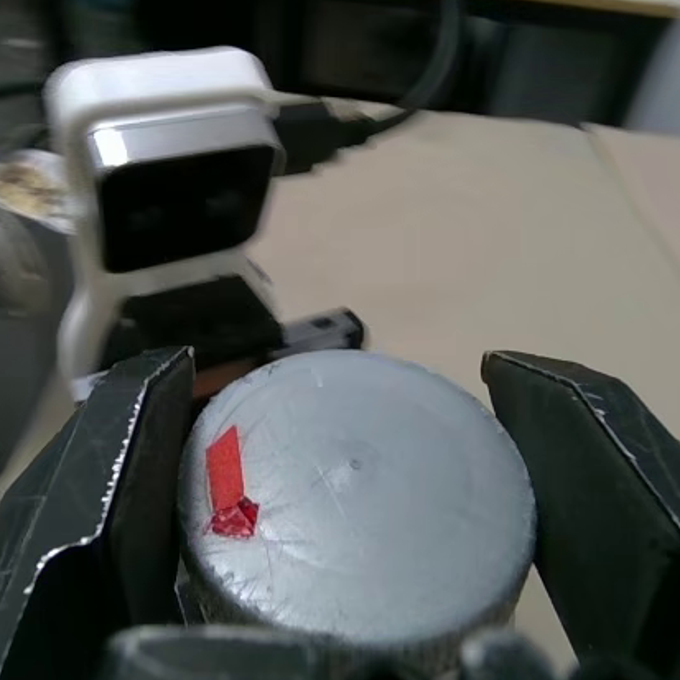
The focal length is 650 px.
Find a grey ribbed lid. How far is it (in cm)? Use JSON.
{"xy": [356, 489], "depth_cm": 7.7}
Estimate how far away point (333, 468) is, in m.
0.079
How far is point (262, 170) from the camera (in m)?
0.139
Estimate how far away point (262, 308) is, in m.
0.185
